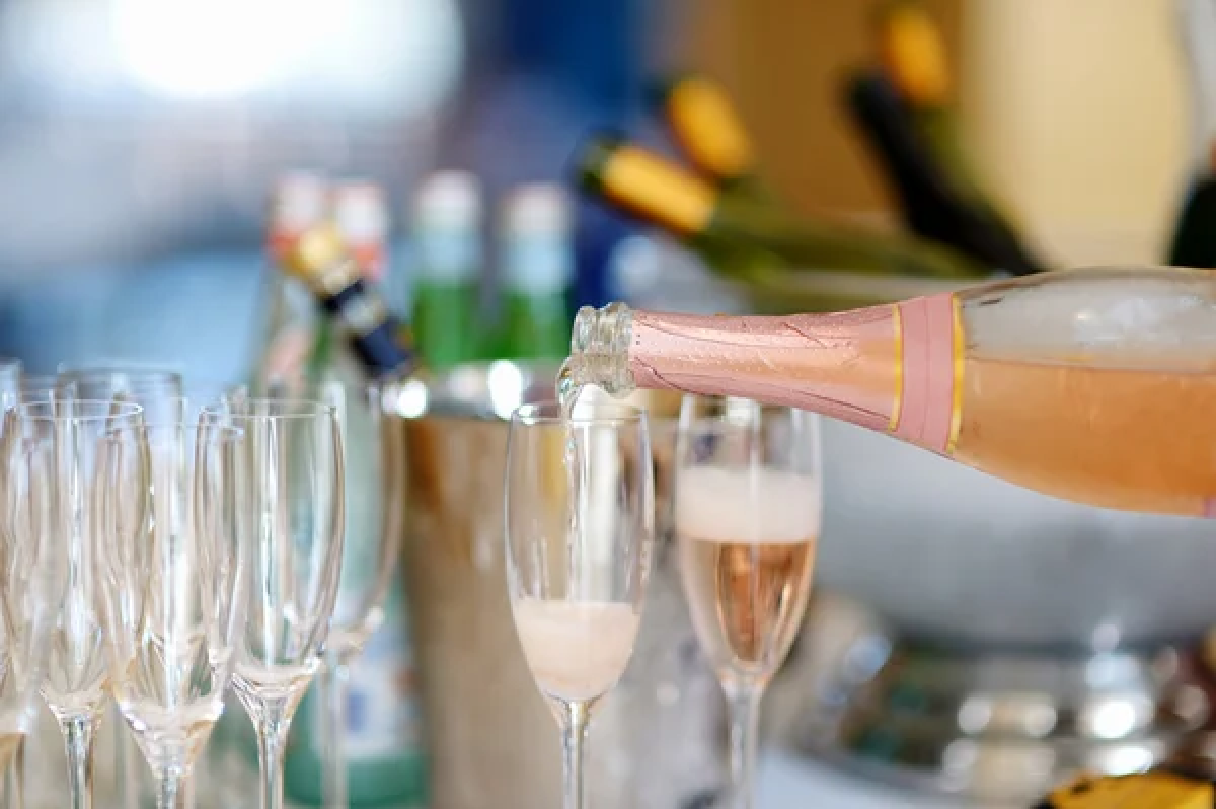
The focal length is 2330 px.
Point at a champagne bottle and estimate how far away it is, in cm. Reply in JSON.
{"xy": [746, 224], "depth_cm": 114.3}
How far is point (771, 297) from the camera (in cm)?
100.9
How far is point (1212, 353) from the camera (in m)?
0.738
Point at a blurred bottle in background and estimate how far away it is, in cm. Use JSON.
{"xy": [282, 288], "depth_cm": 114.9}
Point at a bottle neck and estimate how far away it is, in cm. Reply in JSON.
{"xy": [750, 357], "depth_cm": 75.0}
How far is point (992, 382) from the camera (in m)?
0.751
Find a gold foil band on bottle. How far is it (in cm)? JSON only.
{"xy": [929, 372], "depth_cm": 75.6}
